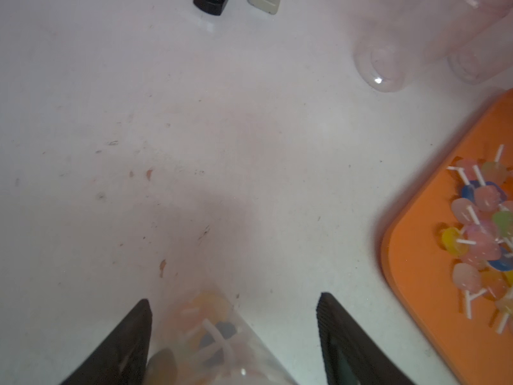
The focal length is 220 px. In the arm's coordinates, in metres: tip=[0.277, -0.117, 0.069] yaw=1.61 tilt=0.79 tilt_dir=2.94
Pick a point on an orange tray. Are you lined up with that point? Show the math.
Orange tray: pixel (416, 267)
Going straight down, the gripper lands at: (207, 292)
Offset right in the image ≈ 0.176 m
Offset up in the image ≈ 0.014 m
Image right, in the arm's axes = (cos(yaw), sin(yaw)) = (cos(1.61), sin(1.61)) = (-0.039, 0.999)
Image up, in the arm's axes = (-sin(yaw), cos(yaw)) = (-0.999, -0.039)
Move = offset right · image right + offset up · image up = 0.176 · (-0.039, 0.999) + 0.014 · (-0.999, -0.039) = (-0.021, 0.175) m
Target = tip + move = (0.277, -0.117) + (-0.021, 0.175) = (0.256, 0.058) m
Length of the move = √((-0.021)² + 0.175²) = 0.176 m
Lined up (within 0.02 m)? 0.176 ≥ 0.02, so no
